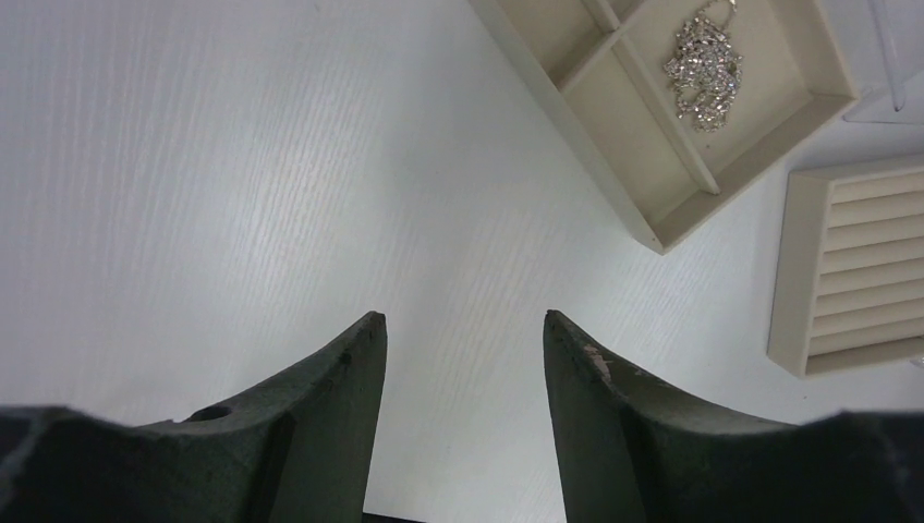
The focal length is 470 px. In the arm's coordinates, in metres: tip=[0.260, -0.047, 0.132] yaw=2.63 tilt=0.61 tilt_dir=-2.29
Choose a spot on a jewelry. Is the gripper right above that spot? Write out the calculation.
Jewelry: at (704, 65)
Going straight down, the gripper lands at: (434, 234)
Error right in the image ≈ 0.148 m
Error up in the image ≈ 0.089 m
Image right, in the arm's axes = (cos(yaw), sin(yaw)) = (cos(2.63), sin(2.63)) = (-0.872, 0.490)
Image up, in the arm's axes = (-sin(yaw), cos(yaw)) = (-0.490, -0.872)
Move = error right · image right + error up · image up = 0.148 · (-0.872, 0.490) + 0.089 · (-0.490, -0.872) = (-0.173, -0.005) m
Goal = tip + move = (0.260, -0.047) + (-0.173, -0.005) = (0.087, -0.052) m
Length of the move = √((-0.173)² + (-0.005)²) = 0.173 m
Lined up (within 0.02 m)? 0.173 ≥ 0.02, so no
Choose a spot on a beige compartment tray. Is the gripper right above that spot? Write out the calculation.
Beige compartment tray: at (588, 48)
Going straight down, the gripper lands at: (434, 234)
Error right in the image ≈ 0.081 m
Error up in the image ≈ 0.096 m
Image right, in the arm's axes = (cos(yaw), sin(yaw)) = (cos(2.63), sin(2.63)) = (-0.872, 0.490)
Image up, in the arm's axes = (-sin(yaw), cos(yaw)) = (-0.490, -0.872)
Move = error right · image right + error up · image up = 0.081 · (-0.872, 0.490) + 0.096 · (-0.490, -0.872) = (-0.118, -0.044) m
Goal = tip + move = (0.260, -0.047) + (-0.118, -0.044) = (0.142, -0.091) m
Length of the move = √((-0.118)² + (-0.044)²) = 0.126 m
Lined up (within 0.02 m)? 0.126 ≥ 0.02, so no
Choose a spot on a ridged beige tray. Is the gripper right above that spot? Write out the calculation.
Ridged beige tray: at (848, 300)
Going straight down, the gripper lands at: (434, 234)
Error right in the image ≈ 0.269 m
Error up in the image ≈ -0.052 m
Image right, in the arm's axes = (cos(yaw), sin(yaw)) = (cos(2.63), sin(2.63)) = (-0.872, 0.490)
Image up, in the arm's axes = (-sin(yaw), cos(yaw)) = (-0.490, -0.872)
Move = error right · image right + error up · image up = 0.269 · (-0.872, 0.490) + (-0.052) · (-0.490, -0.872) = (-0.209, 0.177) m
Goal = tip + move = (0.260, -0.047) + (-0.209, 0.177) = (0.051, 0.130) m
Length of the move = √((-0.209)² + 0.177²) = 0.274 m
Lined up (within 0.02 m)? 0.274 ≥ 0.02, so no
